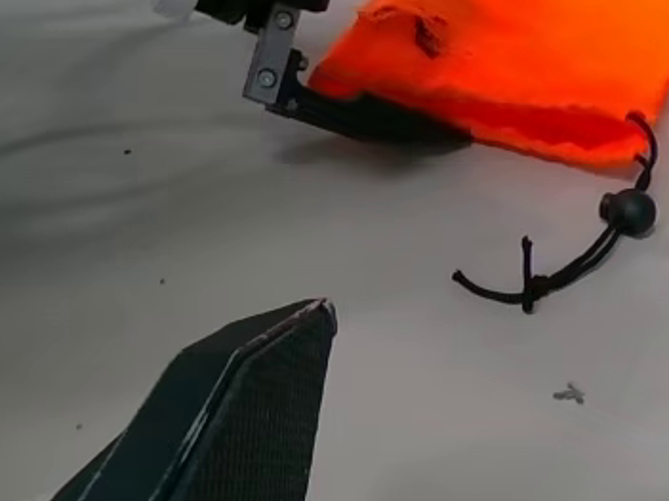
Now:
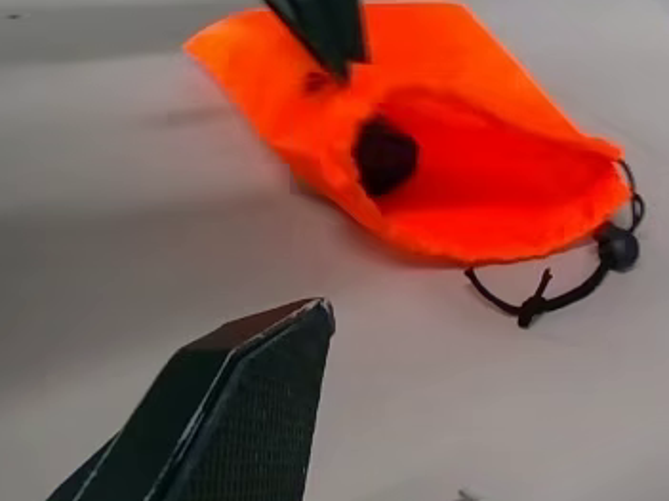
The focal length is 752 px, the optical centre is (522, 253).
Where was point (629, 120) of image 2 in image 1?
out of view
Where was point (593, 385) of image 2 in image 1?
out of view
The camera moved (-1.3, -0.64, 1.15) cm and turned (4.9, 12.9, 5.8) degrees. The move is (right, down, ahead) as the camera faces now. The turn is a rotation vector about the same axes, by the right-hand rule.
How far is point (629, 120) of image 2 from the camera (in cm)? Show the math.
Same point in image 1: out of view, so can't triangulate
Estimated depth: about 40.6 cm
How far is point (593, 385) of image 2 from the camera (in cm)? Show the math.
Same point in image 1: out of view, so can't triangulate
Estimated depth: about 23.9 cm
